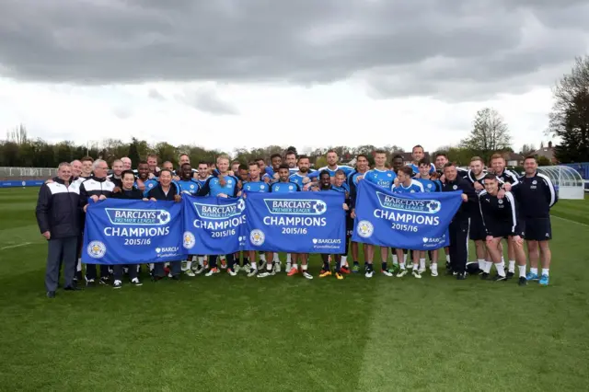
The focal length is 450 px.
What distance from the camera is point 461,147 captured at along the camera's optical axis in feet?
218

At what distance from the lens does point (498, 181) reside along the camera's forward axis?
769 cm

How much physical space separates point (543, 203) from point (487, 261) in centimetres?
142

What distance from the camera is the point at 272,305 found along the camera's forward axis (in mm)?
6324

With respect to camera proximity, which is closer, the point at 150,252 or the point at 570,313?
the point at 570,313

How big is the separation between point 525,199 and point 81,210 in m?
7.60

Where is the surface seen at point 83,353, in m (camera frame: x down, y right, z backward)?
(1.66, -2.22, -4.72)

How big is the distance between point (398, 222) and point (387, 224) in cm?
19

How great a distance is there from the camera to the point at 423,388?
3.91 meters

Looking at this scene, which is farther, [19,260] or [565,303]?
[19,260]

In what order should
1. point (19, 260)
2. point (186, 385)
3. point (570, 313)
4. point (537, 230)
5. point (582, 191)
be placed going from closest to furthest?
point (186, 385) → point (570, 313) → point (537, 230) → point (19, 260) → point (582, 191)

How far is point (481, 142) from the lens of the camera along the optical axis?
194 ft

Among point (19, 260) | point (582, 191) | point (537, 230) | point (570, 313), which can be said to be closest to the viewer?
point (570, 313)

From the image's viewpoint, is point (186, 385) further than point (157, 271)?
No

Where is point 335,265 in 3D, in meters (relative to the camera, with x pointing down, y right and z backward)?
(1.39, 0.82, -8.96)

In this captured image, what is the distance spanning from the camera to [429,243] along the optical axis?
8.07 m

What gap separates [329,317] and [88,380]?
9.49 ft

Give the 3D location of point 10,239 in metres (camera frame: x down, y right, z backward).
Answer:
(1.31, -8.48, -13.39)

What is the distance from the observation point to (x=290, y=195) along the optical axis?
8281mm

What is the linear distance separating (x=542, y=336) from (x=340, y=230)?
3.82 m

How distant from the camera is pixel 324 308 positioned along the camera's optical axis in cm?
619

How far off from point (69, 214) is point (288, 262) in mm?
3938

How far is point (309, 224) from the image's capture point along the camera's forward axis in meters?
8.26
